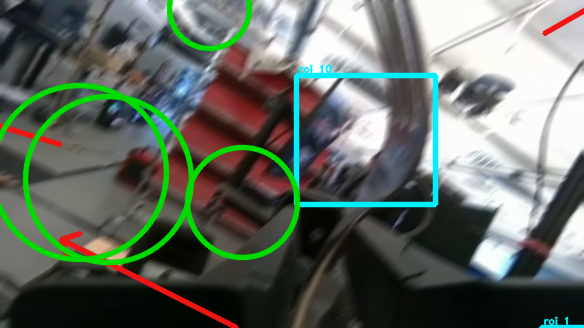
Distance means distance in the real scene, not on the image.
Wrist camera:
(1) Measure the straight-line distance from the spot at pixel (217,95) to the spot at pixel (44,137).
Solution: 1.96 metres
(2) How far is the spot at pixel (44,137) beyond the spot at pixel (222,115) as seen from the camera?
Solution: 0.64 metres
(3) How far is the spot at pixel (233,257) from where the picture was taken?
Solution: 0.07 metres
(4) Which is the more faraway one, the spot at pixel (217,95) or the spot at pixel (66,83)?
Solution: the spot at pixel (66,83)
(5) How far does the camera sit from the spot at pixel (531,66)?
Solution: 2.94 metres
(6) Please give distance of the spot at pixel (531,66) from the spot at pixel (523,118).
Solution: 0.92 metres
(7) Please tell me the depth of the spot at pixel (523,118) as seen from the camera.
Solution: 3.62 metres
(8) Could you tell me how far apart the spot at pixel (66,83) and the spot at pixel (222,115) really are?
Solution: 2.61 metres
